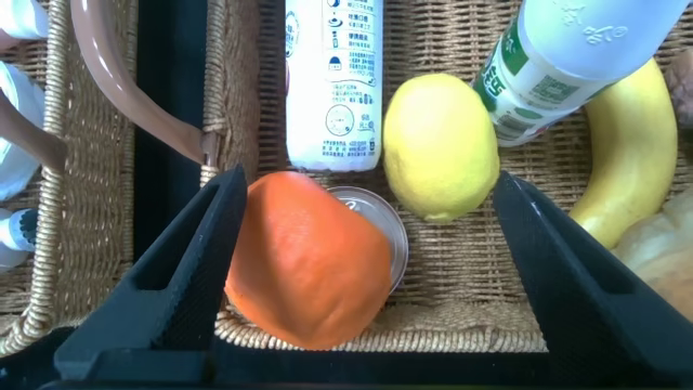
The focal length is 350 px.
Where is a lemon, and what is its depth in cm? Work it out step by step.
Pixel: (439, 146)
Endpoints: (441, 74), (441, 222)
Span in pixels = 222 - 74 = 148 px
Actual span ≈ 7.7 cm
Depth = focal length × actual span / span in pixels = 350 × 7.7 / 148 = 18.2 cm
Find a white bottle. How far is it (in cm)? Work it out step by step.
Pixel: (334, 81)
Endpoints: (289, 86), (382, 86)
Span in pixels = 382 - 289 = 93 px
Actual span ≈ 4.6 cm
Depth = focal length × actual span / span in pixels = 350 × 4.6 / 93 = 17.3 cm
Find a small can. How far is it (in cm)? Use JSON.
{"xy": [379, 211], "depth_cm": 18.5}
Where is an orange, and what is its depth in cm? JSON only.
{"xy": [309, 260], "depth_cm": 11.6}
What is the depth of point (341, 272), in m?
0.12
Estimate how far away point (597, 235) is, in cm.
19.3
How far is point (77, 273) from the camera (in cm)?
19.0
